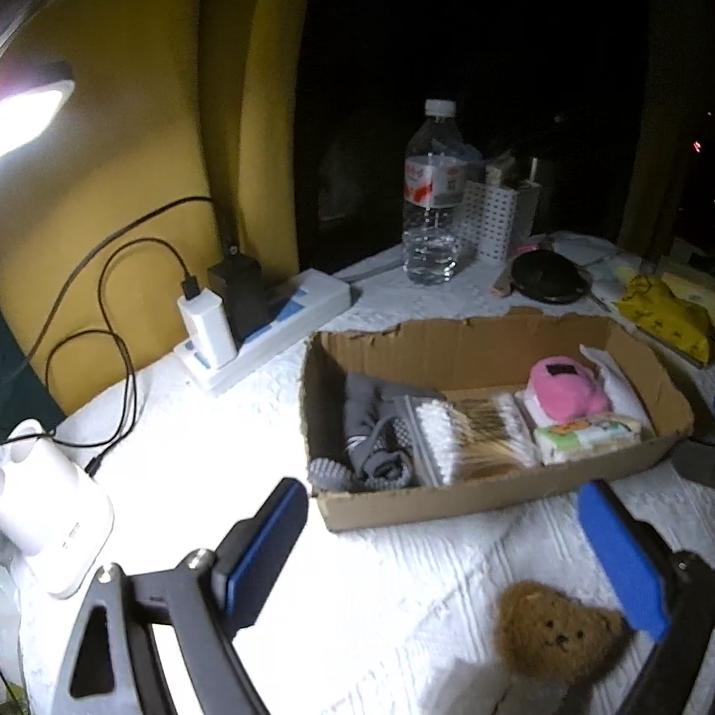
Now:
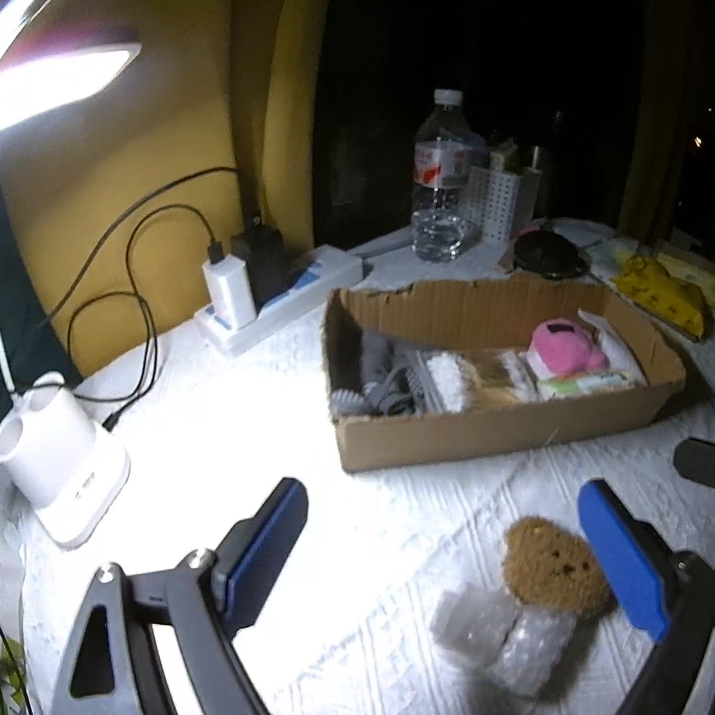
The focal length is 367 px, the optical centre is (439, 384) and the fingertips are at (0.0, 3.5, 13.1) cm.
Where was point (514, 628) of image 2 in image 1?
[504, 699]
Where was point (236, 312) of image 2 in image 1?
[215, 350]
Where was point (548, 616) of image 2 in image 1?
[539, 687]
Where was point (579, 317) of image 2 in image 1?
[581, 353]
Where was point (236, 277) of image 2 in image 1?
[213, 315]
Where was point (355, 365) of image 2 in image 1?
[339, 413]
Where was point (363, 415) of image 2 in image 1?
[343, 492]
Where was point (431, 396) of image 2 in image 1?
[420, 449]
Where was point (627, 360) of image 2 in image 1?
[632, 403]
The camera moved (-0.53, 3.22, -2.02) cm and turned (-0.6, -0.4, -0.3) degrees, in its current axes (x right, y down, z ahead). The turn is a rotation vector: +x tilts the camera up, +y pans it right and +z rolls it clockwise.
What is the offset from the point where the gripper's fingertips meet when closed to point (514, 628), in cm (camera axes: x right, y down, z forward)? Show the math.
Match in image 1: (504, 699)
Lens distortion: too large to triangulate
Depth ≈ 14.7 cm
Right of the camera ≈ 3.7 cm
Down from the camera ≈ 11.8 cm
Offset = (right, down, depth) − fingertips = (3.7, 11.8, 14.7) − (0.0, 3.5, 13.1) = (3.7, 8.3, 1.6) cm
Would the fingertips close on that exact spot? no
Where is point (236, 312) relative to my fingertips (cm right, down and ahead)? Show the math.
Match in image 1: (215, 350)
Lens distortion: too large to triangulate
Depth ≈ 28.0 cm
Right of the camera ≈ -17.6 cm
Down from the camera ≈ -6.3 cm
Offset = (right, down, depth) − fingertips = (-17.6, -6.3, 28.0) − (0.0, 3.5, 13.1) = (-17.6, -9.8, 14.9) cm
Would the fingertips close on that exact spot? no
